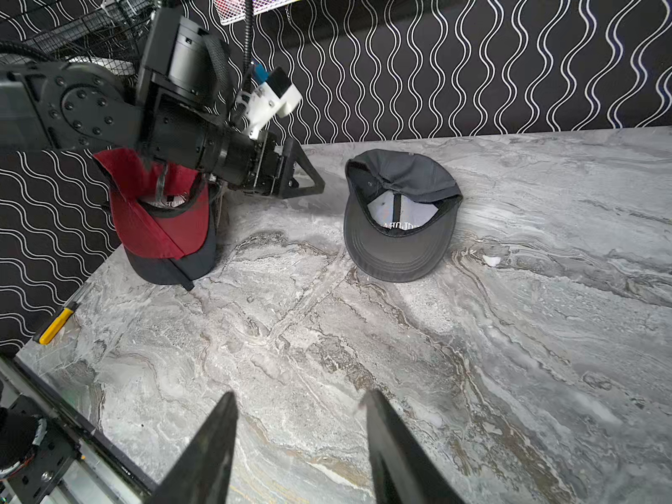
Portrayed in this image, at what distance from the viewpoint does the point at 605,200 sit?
0.461 metres

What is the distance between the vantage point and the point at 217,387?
1.264 ft

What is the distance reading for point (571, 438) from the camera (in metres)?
0.295

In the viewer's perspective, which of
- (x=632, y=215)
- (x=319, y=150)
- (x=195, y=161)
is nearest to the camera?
(x=195, y=161)

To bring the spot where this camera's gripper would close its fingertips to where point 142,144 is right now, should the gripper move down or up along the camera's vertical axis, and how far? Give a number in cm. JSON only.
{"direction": "up", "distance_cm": 15.4}

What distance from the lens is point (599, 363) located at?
0.330 metres

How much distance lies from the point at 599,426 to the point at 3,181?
100.5 centimetres

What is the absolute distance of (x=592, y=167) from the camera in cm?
50.8

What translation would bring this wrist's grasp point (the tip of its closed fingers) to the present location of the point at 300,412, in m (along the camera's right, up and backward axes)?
(-0.035, -0.135, -0.251)

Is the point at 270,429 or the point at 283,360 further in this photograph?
the point at 283,360

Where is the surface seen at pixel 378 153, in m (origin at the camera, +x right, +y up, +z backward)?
(0.078, 0.178, -0.558)

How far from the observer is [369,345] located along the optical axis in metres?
0.384

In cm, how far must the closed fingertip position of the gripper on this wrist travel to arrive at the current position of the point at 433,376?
29.3

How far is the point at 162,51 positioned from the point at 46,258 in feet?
2.126

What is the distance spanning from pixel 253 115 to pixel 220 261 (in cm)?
30.0

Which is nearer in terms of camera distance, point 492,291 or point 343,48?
point 492,291

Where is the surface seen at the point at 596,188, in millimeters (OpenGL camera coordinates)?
(394, 91, -479)

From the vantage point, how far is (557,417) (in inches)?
12.08

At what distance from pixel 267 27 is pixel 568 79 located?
597 millimetres

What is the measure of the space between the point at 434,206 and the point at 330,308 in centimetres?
24.5

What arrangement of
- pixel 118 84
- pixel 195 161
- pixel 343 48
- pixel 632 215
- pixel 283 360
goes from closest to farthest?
pixel 118 84
pixel 195 161
pixel 283 360
pixel 632 215
pixel 343 48

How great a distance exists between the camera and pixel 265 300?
0.464m

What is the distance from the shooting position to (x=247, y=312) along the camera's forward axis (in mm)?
457

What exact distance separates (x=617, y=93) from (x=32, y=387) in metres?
1.122

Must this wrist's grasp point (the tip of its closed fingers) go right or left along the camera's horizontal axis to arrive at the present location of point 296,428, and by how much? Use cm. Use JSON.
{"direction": "left", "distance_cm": 3.8}

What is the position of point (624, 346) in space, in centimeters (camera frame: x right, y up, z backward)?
(30.1, -9.2, -33.7)

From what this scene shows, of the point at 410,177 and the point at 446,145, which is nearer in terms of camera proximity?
the point at 410,177
